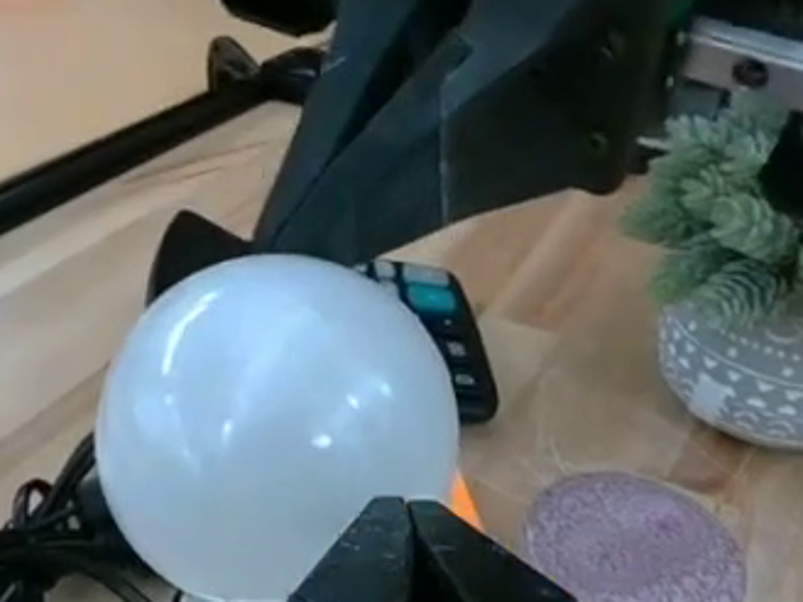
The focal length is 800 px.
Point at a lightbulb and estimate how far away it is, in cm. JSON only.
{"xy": [277, 405], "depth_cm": 11.5}
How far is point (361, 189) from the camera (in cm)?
13.7
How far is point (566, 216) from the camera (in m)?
0.471
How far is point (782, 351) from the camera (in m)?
0.274
